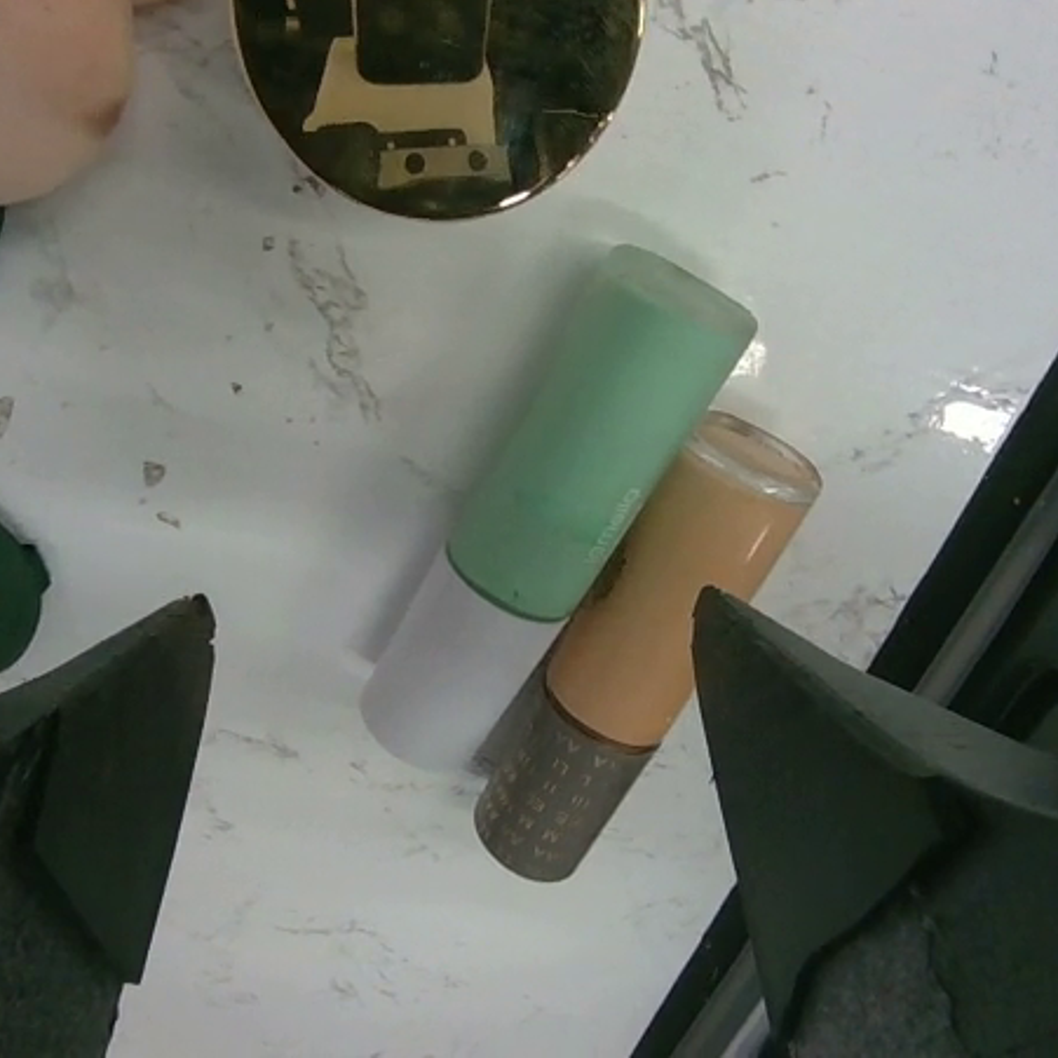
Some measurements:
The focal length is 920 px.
Suppose the gold-rimmed round jar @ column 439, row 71 is dragged straight away from the mint-green tube. Which way does it move in the camera's view, left or right?
(a) left
(b) right
=> a
Which edge of the image, left or right, should be trimmed inward to remove the gold-rimmed round jar while keeping the mint-green tube?
(a) right
(b) left
=> b
